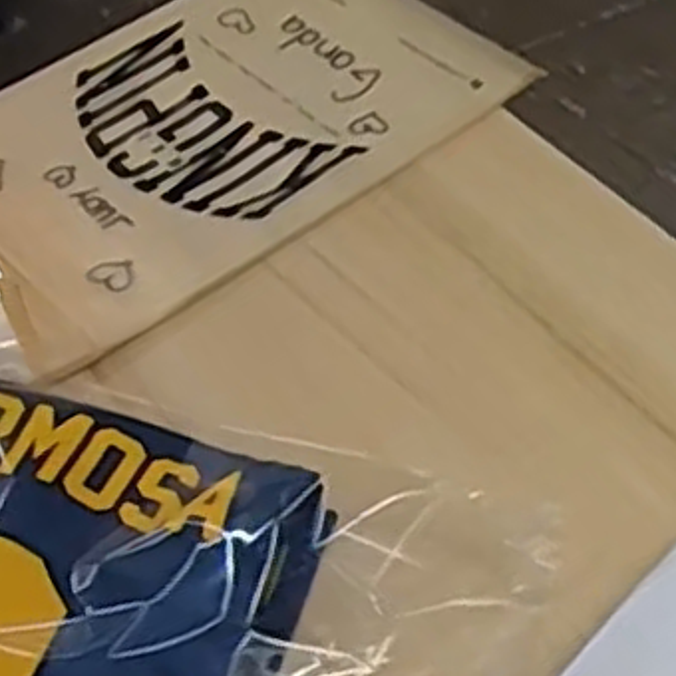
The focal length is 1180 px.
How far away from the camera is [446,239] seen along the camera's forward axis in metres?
0.705

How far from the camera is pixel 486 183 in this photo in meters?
0.720

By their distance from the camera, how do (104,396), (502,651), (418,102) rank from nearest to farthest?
1. (502,651)
2. (104,396)
3. (418,102)

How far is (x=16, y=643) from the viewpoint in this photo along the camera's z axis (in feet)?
1.583

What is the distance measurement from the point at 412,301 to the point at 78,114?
0.255 m

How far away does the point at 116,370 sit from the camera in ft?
2.055

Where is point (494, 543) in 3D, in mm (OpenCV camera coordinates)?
(70, 93, 542)

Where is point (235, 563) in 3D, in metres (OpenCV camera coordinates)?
(-0.045, 0.100, 0.519)

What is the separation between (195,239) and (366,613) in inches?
10.17

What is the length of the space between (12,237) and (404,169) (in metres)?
0.239

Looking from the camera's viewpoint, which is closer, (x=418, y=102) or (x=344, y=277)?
(x=344, y=277)

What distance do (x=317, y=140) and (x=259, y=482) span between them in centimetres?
26.9

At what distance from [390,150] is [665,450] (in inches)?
9.91

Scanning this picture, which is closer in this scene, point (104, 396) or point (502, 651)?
point (502, 651)

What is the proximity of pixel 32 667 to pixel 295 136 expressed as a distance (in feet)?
1.256

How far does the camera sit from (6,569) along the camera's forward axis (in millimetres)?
502

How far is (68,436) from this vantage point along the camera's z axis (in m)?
0.557

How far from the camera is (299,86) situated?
776 mm

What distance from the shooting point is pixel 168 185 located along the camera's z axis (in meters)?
0.717

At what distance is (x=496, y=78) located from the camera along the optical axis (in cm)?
75.9

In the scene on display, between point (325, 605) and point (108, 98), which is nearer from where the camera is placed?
point (325, 605)

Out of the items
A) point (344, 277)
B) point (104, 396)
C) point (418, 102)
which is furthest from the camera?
point (418, 102)

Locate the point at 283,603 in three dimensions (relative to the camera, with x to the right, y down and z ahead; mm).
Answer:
(-25, 119, 528)
